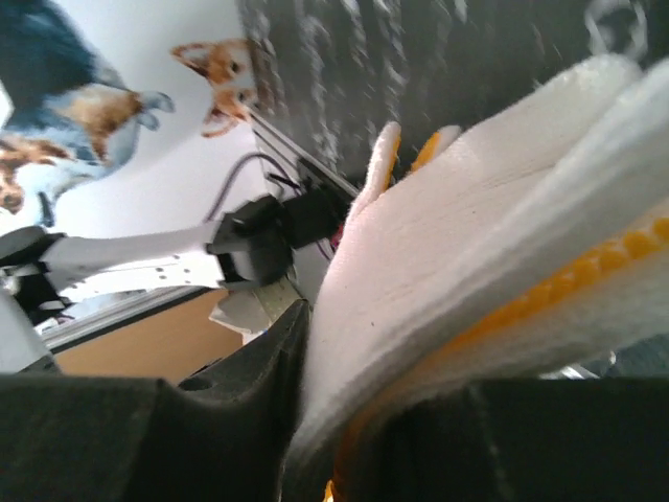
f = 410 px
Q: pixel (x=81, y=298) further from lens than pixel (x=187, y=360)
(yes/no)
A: No
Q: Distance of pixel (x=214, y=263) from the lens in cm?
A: 43.7 centimeters
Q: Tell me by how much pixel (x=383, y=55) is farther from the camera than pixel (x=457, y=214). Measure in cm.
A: 20.1 centimeters
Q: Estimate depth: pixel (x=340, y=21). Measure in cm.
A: 34.4 centimeters
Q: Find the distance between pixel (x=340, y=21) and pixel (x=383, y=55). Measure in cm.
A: 6.7 centimeters
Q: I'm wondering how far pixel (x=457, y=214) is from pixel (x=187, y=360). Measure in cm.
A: 86.4 centimeters
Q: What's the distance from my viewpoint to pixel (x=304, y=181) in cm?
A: 55.5 centimeters
